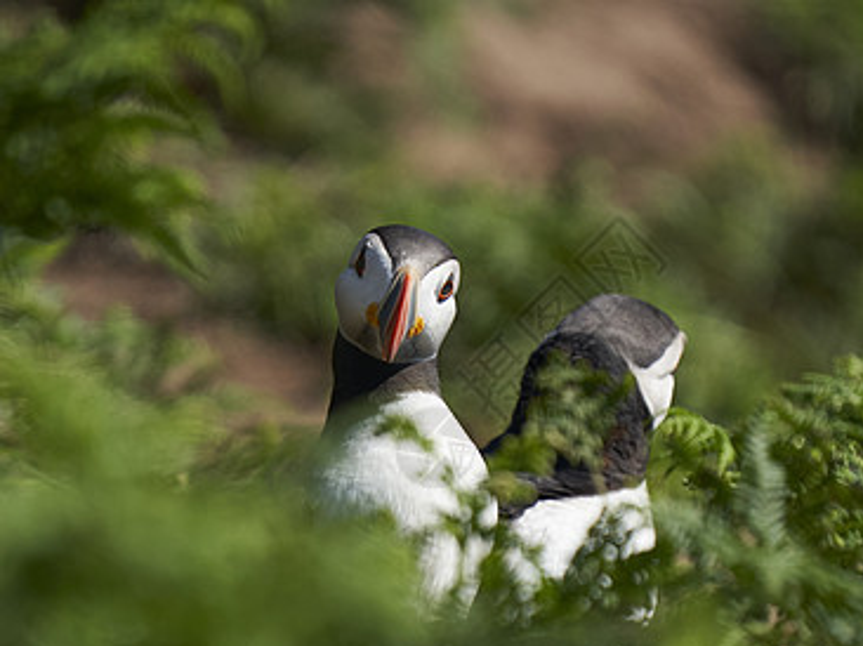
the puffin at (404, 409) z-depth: 0.843 m
